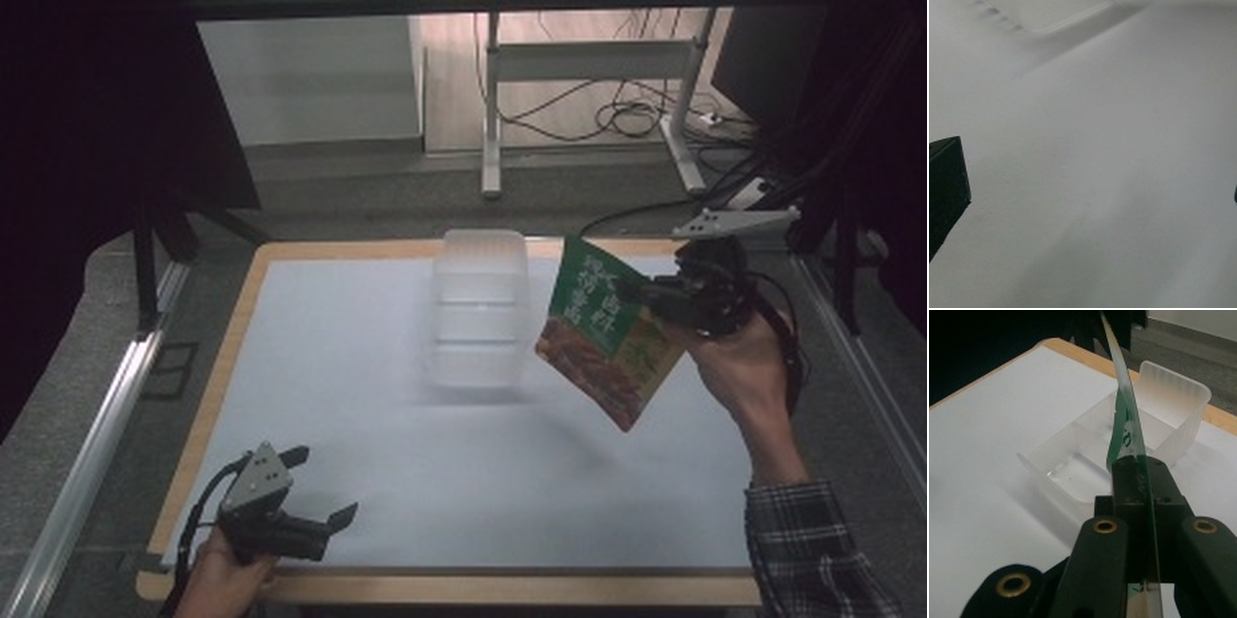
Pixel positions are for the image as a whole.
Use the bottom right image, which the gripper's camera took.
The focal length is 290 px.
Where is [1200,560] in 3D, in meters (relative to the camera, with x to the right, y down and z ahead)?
(0.025, 0.020, 0.058)

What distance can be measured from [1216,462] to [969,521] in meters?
0.351

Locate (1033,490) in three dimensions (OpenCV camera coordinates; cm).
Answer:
(-6.8, 3.7, 41.7)

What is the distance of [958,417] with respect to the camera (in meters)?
0.538

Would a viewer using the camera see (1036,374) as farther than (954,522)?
Yes

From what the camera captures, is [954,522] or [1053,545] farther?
[954,522]

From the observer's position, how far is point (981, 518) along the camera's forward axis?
1.317 ft

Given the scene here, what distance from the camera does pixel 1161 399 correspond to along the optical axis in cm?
44.4

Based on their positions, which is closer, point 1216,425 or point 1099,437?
point 1099,437

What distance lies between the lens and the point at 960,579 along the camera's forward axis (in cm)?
35.5

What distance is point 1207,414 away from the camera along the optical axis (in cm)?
48.0

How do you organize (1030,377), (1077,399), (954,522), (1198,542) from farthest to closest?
1. (1030,377)
2. (1077,399)
3. (954,522)
4. (1198,542)

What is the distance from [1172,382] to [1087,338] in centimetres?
138.9

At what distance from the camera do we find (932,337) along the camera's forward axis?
3.634 feet

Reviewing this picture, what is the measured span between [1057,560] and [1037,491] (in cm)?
10.4

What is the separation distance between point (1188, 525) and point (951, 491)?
42.6cm

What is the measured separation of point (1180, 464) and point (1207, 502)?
7.0cm

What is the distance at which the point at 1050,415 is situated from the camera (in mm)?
509

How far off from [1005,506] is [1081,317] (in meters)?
1.441

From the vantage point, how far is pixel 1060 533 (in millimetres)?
371

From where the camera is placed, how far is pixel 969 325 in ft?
3.881

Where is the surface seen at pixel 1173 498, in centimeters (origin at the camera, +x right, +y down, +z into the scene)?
(2.6, 1.0, 8.1)

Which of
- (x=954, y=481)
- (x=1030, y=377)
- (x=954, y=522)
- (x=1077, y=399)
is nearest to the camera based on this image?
(x=954, y=522)
